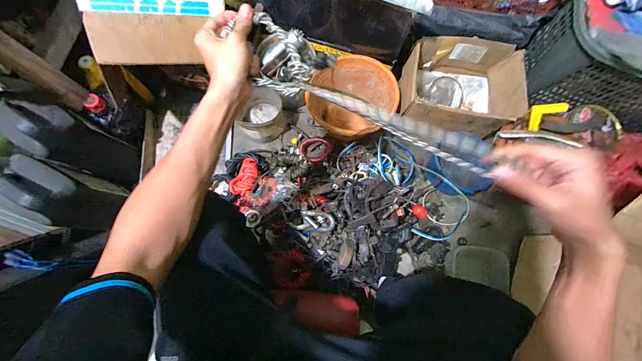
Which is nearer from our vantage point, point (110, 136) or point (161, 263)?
point (161, 263)

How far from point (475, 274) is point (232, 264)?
728 millimetres

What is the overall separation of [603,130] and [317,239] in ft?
2.824

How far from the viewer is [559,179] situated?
0.905ft

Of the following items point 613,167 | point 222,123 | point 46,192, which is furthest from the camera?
point 613,167

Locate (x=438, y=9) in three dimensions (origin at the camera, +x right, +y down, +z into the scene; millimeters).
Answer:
(319, -462, 745)

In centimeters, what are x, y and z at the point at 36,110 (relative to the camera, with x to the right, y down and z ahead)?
(-62.2, -15.2, 60.1)

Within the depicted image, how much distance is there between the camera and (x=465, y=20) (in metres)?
0.754

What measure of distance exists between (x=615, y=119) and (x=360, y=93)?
28.69 inches

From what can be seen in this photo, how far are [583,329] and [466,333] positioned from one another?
224 millimetres

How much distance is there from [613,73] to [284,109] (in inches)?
33.82

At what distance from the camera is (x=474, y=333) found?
0.462 m

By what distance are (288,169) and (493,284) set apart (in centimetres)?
66.8

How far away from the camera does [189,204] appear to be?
0.343 metres

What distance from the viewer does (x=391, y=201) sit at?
72.8 centimetres

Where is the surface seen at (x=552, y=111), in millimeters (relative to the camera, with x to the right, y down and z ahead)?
(613, -183, 727)

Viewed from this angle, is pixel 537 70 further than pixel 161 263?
Yes

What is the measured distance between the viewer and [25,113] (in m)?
0.582

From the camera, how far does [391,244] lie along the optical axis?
69.0 centimetres

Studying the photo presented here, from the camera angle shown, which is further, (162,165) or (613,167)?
(613,167)

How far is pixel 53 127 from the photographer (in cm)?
59.1

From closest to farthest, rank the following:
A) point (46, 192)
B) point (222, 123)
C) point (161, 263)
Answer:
1. point (161, 263)
2. point (222, 123)
3. point (46, 192)

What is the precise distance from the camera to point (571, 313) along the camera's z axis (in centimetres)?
28.7
